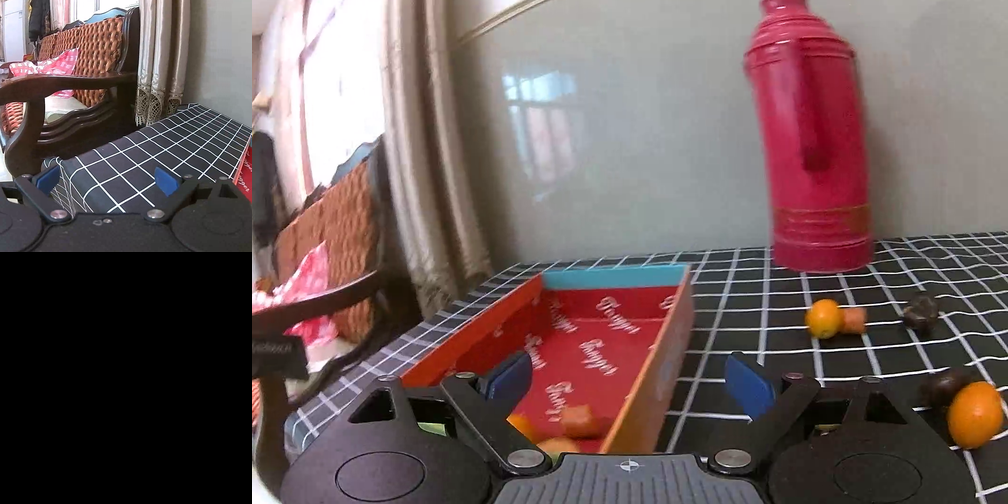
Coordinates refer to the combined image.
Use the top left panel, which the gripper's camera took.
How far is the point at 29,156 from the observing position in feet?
1.72

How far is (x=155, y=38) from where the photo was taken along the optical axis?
0.53 m

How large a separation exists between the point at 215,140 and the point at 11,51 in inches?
116.36

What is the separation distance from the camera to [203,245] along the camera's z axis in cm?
4.0

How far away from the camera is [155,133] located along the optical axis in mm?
384

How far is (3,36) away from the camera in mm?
1892

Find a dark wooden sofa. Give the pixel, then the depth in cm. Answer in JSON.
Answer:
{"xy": [72, 82], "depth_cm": 51.5}

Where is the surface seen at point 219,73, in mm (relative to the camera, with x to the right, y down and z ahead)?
(361, -197, 531)

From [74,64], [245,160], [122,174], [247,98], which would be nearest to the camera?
[122,174]

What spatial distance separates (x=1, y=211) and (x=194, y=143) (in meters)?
0.37

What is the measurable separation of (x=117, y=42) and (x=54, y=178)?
71.1cm

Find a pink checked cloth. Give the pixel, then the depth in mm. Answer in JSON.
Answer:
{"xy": [50, 63], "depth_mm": 993}

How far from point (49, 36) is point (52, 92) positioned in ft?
4.64

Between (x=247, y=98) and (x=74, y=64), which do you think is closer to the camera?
(x=247, y=98)

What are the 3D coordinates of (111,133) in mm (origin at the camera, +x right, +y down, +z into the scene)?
(-66, 36, 764)

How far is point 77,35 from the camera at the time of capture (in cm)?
97.9

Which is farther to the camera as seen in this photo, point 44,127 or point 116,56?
point 116,56

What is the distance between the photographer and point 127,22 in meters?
0.63

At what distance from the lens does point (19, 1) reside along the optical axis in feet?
5.61
